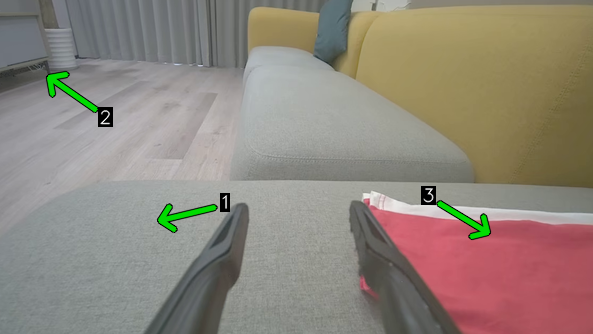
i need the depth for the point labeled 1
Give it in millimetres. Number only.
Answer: 269
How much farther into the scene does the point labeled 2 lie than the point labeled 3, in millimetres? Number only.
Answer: 1962
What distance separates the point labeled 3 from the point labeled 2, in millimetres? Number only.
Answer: 3160
